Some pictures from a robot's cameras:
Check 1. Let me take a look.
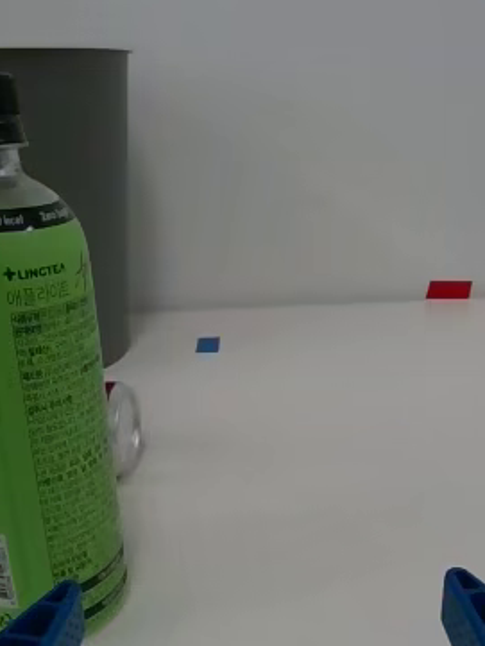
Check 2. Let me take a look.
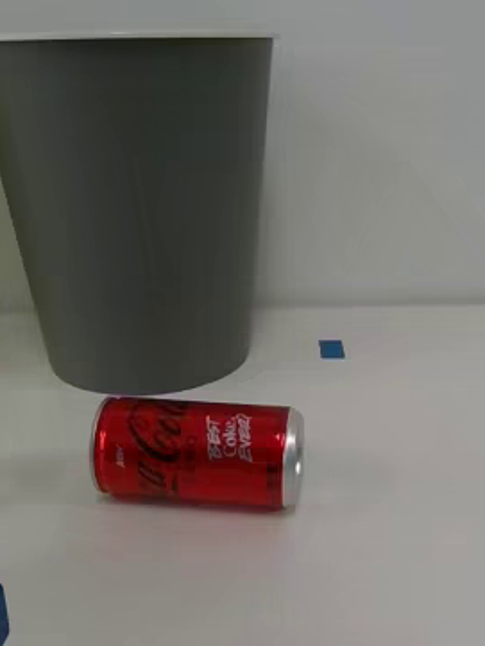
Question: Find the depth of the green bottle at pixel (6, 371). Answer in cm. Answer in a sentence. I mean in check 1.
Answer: The green bottle at pixel (6, 371) lies at roughly 22.7 cm from the camera.

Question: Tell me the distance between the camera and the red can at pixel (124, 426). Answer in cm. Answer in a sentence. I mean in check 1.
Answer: The distance between the camera and the red can at pixel (124, 426) comes out to 38.4 cm.

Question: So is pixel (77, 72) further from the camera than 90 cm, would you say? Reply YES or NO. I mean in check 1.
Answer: NO

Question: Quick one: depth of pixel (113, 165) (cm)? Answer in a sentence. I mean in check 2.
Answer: Pixel (113, 165) lies at roughly 42.5 cm from the camera.

